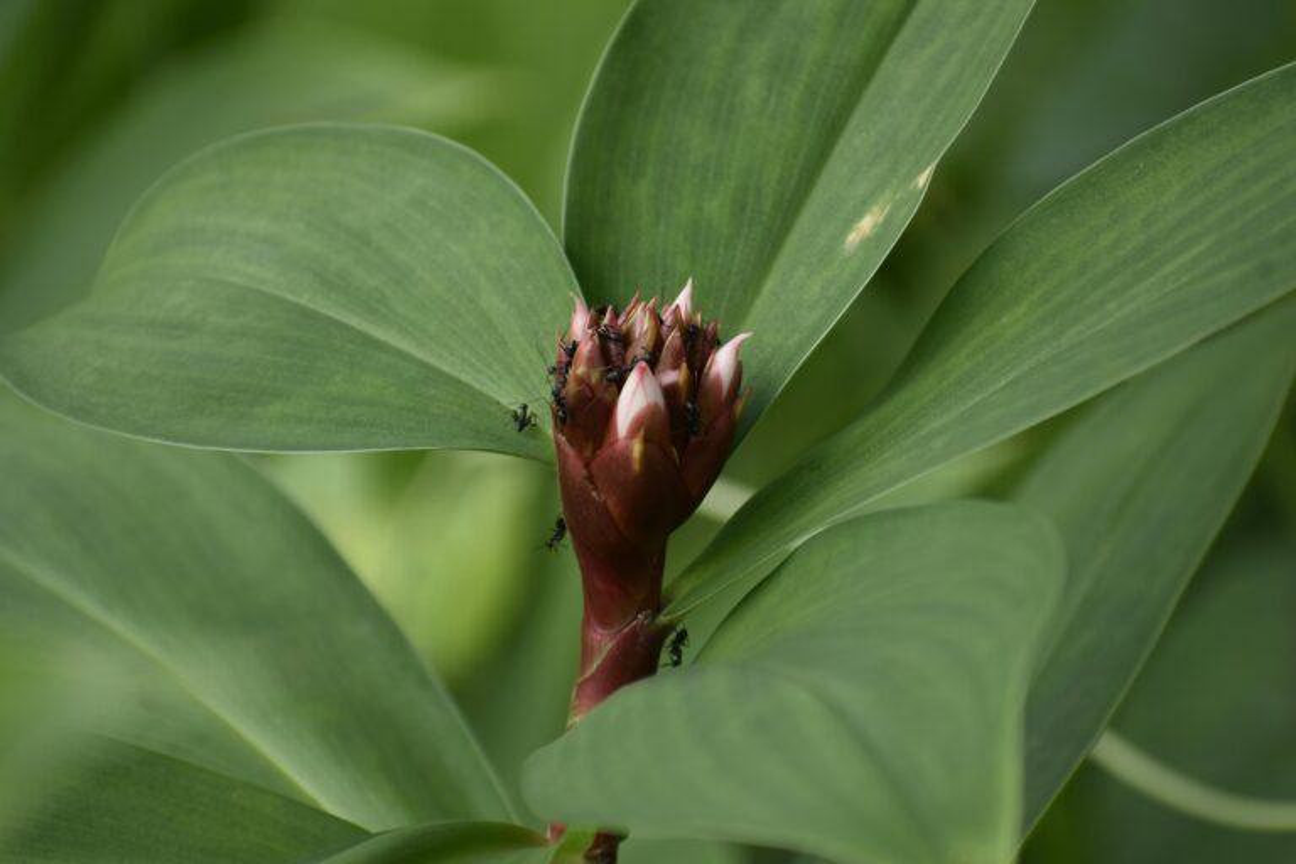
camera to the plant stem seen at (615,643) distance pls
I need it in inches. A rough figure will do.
Looks like 17 inches.
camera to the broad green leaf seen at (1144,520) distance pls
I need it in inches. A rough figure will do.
Looks like 20 inches.
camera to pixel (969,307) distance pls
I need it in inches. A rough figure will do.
Looks like 17 inches.
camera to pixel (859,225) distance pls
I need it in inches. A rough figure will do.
Looks like 18 inches.
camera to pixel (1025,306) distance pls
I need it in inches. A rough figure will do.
Looks like 17 inches.
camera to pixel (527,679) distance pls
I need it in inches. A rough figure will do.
Looks like 28 inches.
